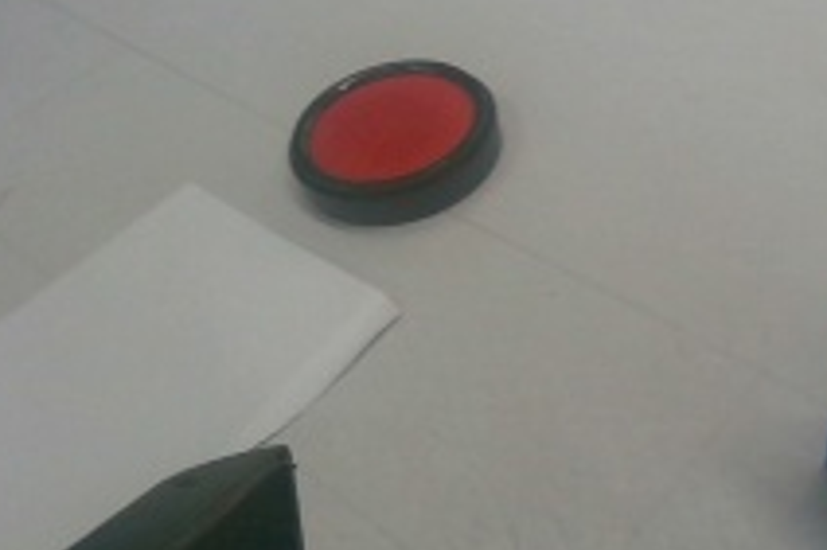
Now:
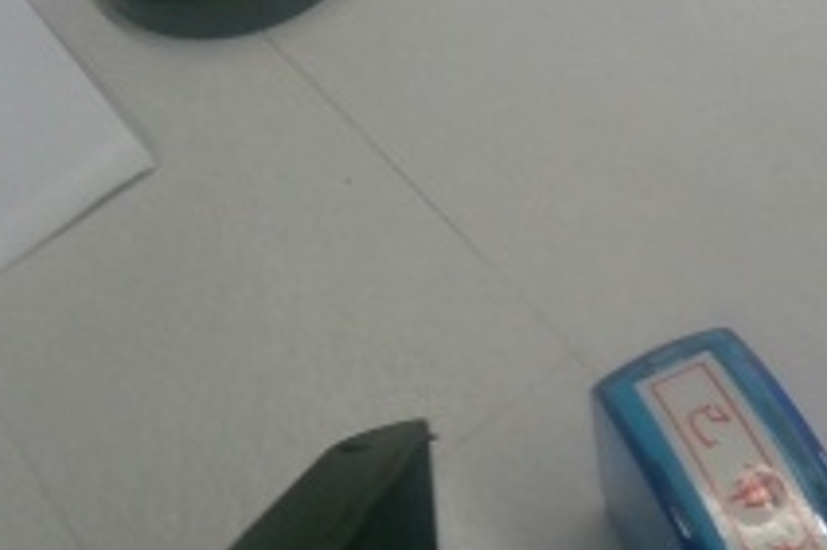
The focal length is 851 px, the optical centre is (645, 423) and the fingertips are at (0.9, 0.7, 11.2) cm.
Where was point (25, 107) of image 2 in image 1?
[287, 293]
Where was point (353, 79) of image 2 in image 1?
[527, 229]
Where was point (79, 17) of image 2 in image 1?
[303, 226]
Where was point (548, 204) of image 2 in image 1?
[703, 282]
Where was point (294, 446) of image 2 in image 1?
[580, 477]
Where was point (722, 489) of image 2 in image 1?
out of view
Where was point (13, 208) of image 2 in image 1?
[305, 361]
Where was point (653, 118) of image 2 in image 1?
[756, 212]
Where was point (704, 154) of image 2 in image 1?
[800, 228]
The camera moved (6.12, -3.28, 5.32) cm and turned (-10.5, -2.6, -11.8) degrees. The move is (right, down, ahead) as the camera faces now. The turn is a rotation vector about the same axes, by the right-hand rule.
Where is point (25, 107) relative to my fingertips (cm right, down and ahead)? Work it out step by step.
In image 1: (287, 293)
Lens distortion: small
Without the rotation = (287, 293) rotated by (10.5, 2.6, 11.8) degrees = (365, 61)
Parallax in x = 365 - 25 = 340 px
Pixels from centre = 365 - 645 = -280 px
Depth = (focal length × move right - pixels from centre × move ahead) / parallax = (851 × 6.12 - (-280) × 5.32) / 340 = (5208.12 - (-1489.6)) / 340 = 6697.72 / 340 = 19.7 cm
Right of the camera ≈ -14.5 cm
Down from the camera ≈ -7.4 cm
From the fingertips = (right, down, depth) - fingertips = (-14.5, -7.4, 19.7) - (0.9, 0.7, 11.2) = (-15.4, -8.1, 8.5) cm
If I closed now, would that point be between the fingertips? no
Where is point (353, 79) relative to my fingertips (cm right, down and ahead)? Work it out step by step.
In image 1: (527, 229)
Lens distortion: small
Without the rotation = (527, 229) rotated by (10.5, 2.6, 11.8) degrees = (621, 40)
Parallax in x = 621 - 353 = 268 px
Pixels from centre = 621 - 645 = -24 px
Depth = (focal length × move right - pixels from centre × move ahead) / parallax = (851 × 6.12 - (-24) × 5.32) / 268 = (5208.12 - (-127.68)) / 268 = 5335.8 / 268 = 19.9 cm
Right of the camera = (x - centre x) × depth / focal length = (353 - 645) × 19.9 / 851 = -6.8 cm
Down from the camera = (y - centre y) × depth / focal length = (79 - 423) × 19.9 / 851 = -8.0 cm
From the fingertips = (right, down, depth) - fingertips = (-6.8, -8.0, 19.9) - (0.9, 0.7, 11.2) = (-7.7, -8.7, 8.7) cm
If I closed now, would that point be between the fingertips? no
